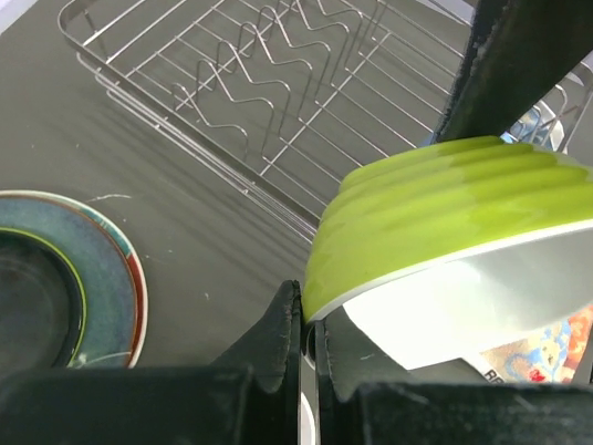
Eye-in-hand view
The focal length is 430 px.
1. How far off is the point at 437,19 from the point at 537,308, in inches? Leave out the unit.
20.0
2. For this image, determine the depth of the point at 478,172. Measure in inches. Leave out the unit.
4.2
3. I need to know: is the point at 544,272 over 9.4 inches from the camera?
no
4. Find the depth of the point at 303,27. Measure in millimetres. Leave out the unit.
524
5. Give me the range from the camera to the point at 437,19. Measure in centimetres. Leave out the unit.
56.5
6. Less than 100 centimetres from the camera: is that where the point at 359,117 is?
yes
